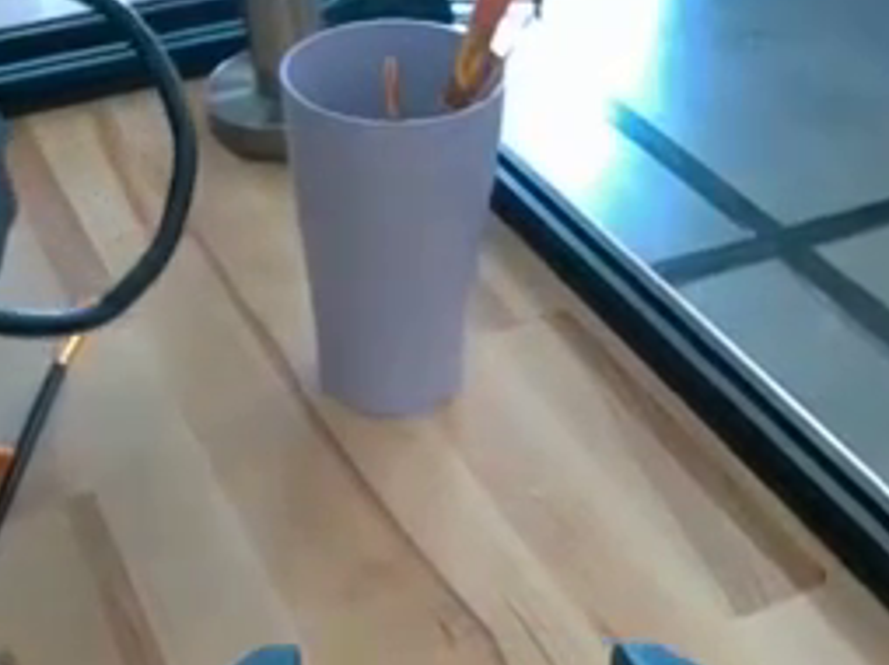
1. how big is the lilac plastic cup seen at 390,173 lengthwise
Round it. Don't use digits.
six inches
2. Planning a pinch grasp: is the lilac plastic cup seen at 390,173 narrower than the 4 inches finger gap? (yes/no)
yes
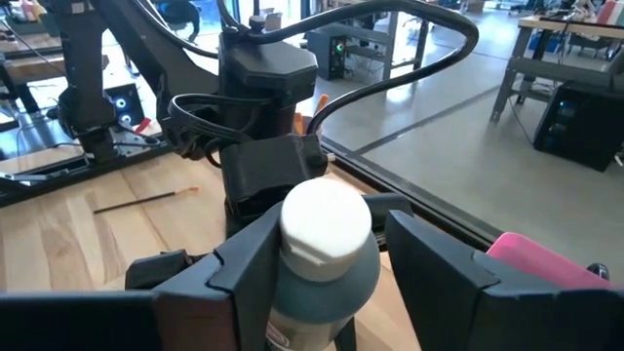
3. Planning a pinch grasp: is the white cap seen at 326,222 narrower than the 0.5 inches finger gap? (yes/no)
no
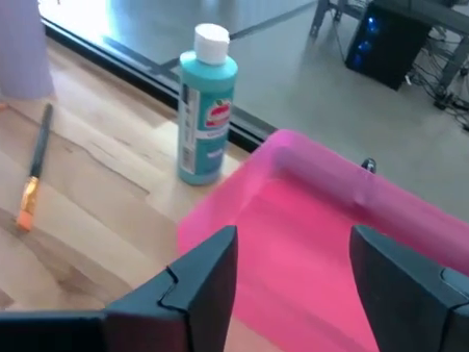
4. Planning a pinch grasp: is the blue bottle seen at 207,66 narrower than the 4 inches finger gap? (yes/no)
yes
